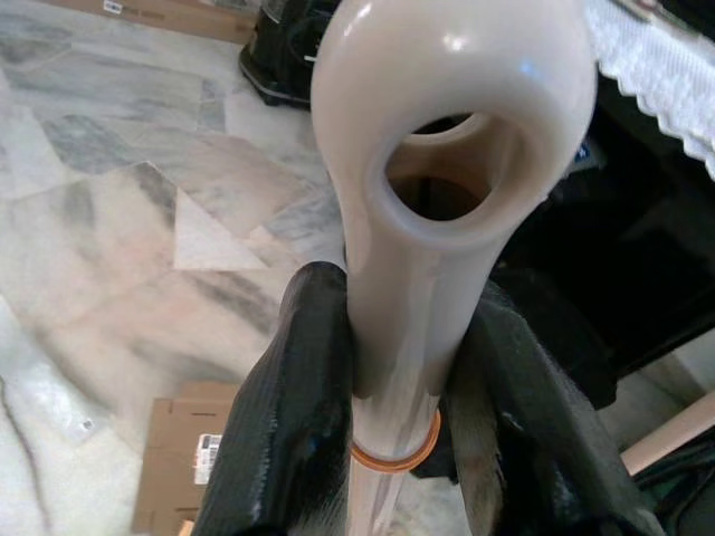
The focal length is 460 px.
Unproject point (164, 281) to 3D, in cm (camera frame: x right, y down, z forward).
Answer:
(-40.7, 3.1, 93.5)

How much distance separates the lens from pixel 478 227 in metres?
0.060

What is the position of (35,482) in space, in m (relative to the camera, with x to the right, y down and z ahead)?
(-0.470, 0.310, 0.653)

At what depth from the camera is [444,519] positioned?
0.861 m

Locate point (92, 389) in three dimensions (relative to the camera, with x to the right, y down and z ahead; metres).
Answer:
(-0.454, 0.205, 0.761)

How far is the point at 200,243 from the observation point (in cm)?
103.0

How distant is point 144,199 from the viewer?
104.3 cm

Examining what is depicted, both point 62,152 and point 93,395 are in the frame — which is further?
point 62,152

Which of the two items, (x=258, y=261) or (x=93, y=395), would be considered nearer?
(x=93, y=395)

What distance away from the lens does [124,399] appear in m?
0.772

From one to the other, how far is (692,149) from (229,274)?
3.102 ft

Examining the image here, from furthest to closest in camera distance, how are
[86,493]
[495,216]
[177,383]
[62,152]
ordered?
[62,152], [177,383], [86,493], [495,216]

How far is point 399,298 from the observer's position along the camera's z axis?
0.215 feet

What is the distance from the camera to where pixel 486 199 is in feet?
0.203

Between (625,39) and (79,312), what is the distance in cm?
116.5

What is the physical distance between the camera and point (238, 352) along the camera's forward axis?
0.908m

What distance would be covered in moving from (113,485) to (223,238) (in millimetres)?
552

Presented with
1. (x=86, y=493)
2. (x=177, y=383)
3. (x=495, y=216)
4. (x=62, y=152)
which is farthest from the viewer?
(x=62, y=152)

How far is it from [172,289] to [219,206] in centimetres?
27.9

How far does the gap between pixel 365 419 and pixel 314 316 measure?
3.0 cm

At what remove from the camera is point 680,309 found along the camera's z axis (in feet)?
3.147

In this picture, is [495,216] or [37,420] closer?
[495,216]

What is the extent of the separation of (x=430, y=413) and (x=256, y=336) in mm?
890
